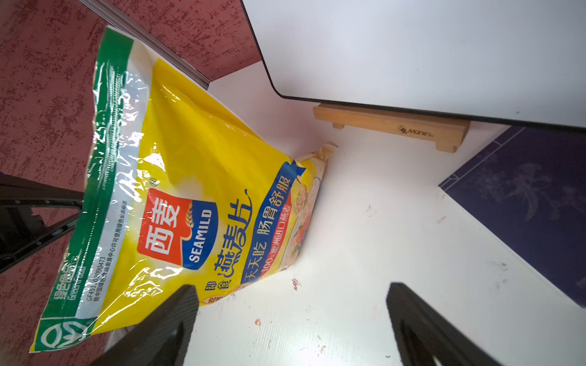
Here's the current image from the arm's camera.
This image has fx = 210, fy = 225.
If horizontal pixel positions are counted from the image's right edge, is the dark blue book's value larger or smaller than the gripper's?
smaller
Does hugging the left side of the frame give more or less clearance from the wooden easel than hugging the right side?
more
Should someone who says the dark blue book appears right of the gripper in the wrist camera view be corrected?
no
